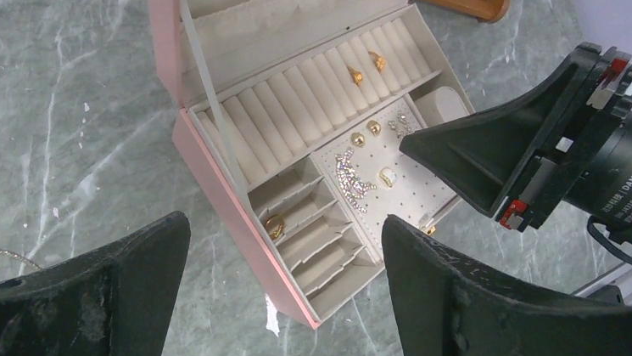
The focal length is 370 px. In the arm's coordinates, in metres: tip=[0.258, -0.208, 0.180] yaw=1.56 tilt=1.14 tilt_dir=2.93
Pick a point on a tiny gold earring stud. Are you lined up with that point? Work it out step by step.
Tiny gold earring stud: at (356, 138)
Where the gripper would land if lowered vertically: (208, 239)
Gap right in the image ≈ 0.093 m
Gap up in the image ≈ 0.077 m
Image right, in the arm's axes = (cos(yaw), sin(yaw)) = (cos(1.56), sin(1.56)) = (0.011, 1.000)
Image up, in the arm's axes = (-sin(yaw), cos(yaw)) = (-1.000, 0.011)
Move = gap right × image right + gap up × image up = 0.093 × (0.011, 1.000) + 0.077 × (-1.000, 0.011) = (-0.076, 0.094) m
New position = tip + move = (0.258, -0.208) + (-0.076, 0.094) = (0.182, -0.114) m
Length of the move = √((-0.076)² + 0.094²) = 0.121 m
Lined up (within 0.02 m)? 0.121 ≥ 0.02, so no
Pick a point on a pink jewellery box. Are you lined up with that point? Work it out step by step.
Pink jewellery box: at (306, 73)
Where the gripper would land if lowered vertically: (208, 239)
Gap right in the image ≈ 0.054 m
Gap up in the image ≈ 0.126 m
Image right, in the arm's axes = (cos(yaw), sin(yaw)) = (cos(1.56), sin(1.56)) = (0.011, 1.000)
Image up, in the arm's axes = (-sin(yaw), cos(yaw)) = (-1.000, 0.011)
Move = gap right × image right + gap up × image up = 0.054 × (0.011, 1.000) + 0.126 × (-1.000, 0.011) = (-0.125, 0.055) m
New position = tip + move = (0.258, -0.208) + (-0.125, 0.055) = (0.133, -0.153) m
Length of the move = √((-0.125)² + 0.055²) = 0.137 m
Lined up (within 0.02 m)? 0.137 ≥ 0.02, so no
